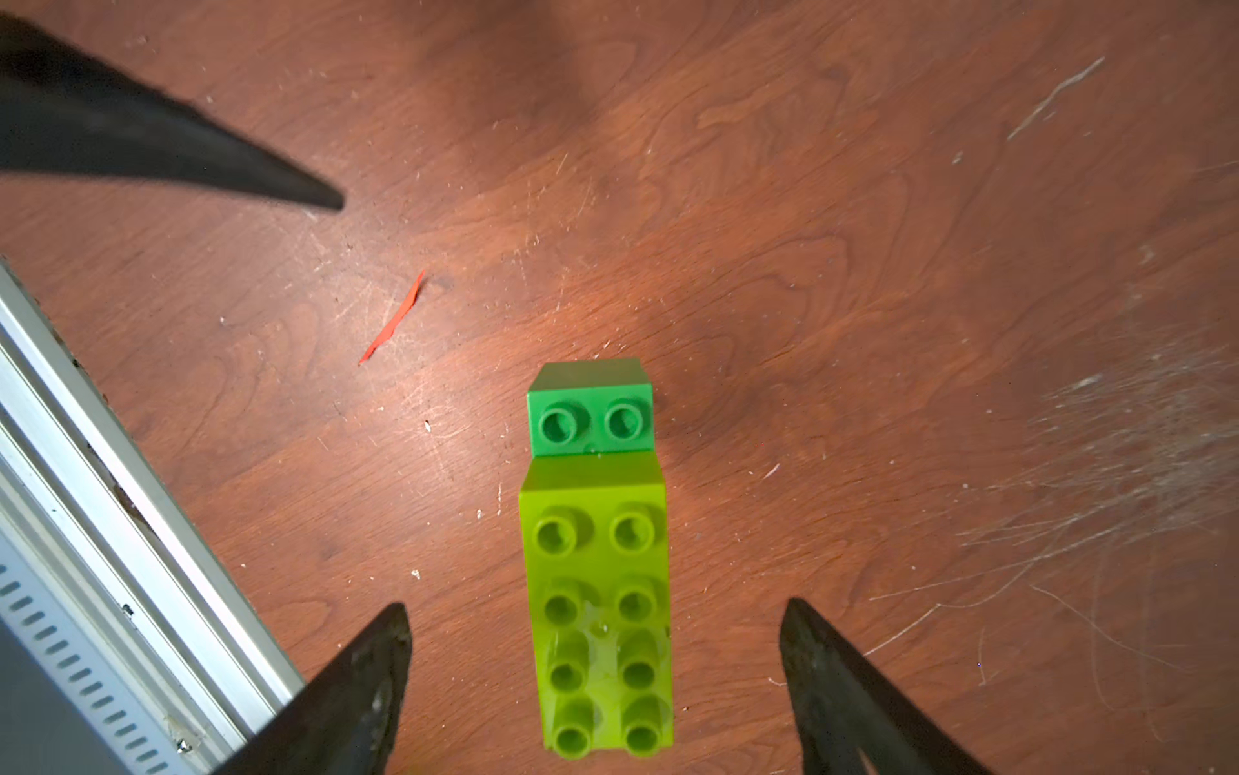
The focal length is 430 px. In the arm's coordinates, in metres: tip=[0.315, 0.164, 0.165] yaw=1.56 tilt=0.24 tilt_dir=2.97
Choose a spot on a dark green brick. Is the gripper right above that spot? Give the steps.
Dark green brick: at (590, 417)
Where the gripper would land: (600, 612)
Error right in the image ≈ -0.001 m
Error up in the image ≈ 0.037 m
Image right, in the arm's axes = (cos(yaw), sin(yaw)) = (cos(1.56), sin(1.56)) = (0.011, 1.000)
Image up, in the arm's axes = (-sin(yaw), cos(yaw)) = (-1.000, 0.011)
Move = error right * image right + error up * image up = -0.001 * (0.011, 1.000) + 0.037 * (-1.000, 0.011) = (-0.037, -0.001) m
Goal = tip + move = (0.315, 0.164) + (-0.037, -0.001) = (0.278, 0.163) m
Length of the move = sqrt((-0.037)^2 + (-0.001)^2) = 0.037 m
Lined up (within 0.02 m)? 0.037 >= 0.02, so no
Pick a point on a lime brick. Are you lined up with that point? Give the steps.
Lime brick: at (596, 625)
Where the gripper would land: (600, 612)
Error right in the image ≈ -0.001 m
Error up in the image ≈ -0.004 m
Image right, in the arm's axes = (cos(yaw), sin(yaw)) = (cos(1.56), sin(1.56)) = (0.011, 1.000)
Image up, in the arm's axes = (-sin(yaw), cos(yaw)) = (-1.000, 0.011)
Move = error right * image right + error up * image up = -0.001 * (0.011, 1.000) + (-0.004) * (-1.000, 0.011) = (0.004, -0.001) m
Goal = tip + move = (0.315, 0.164) + (0.004, -0.001) = (0.319, 0.163) m
Length of the move = sqrt(0.004^2 + (-0.001)^2) = 0.004 m
Lined up (within 0.02 m)? 0.004 < 0.02, so yes
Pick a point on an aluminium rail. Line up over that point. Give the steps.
Aluminium rail: at (100, 502)
Where the gripper would land: (600, 612)
Error right in the image ≈ -0.293 m
Error up in the image ≈ -0.057 m (as if seen from straight overhead; perspective puts the point's pixel above the landing spot)
Image right, in the arm's axes = (cos(yaw), sin(yaw)) = (cos(1.56), sin(1.56)) = (0.011, 1.000)
Image up, in the arm's axes = (-sin(yaw), cos(yaw)) = (-1.000, 0.011)
Move = error right * image right + error up * image up = -0.293 * (0.011, 1.000) + (-0.057) * (-1.000, 0.011) = (0.054, -0.294) m
Goal = tip + move = (0.315, 0.164) + (0.054, -0.294) = (0.369, -0.130) m
Length of the move = sqrt(0.054^2 + (-0.294)^2) = 0.299 m
Already lined up (within 0.02 m)? 0.299 >= 0.02, so no
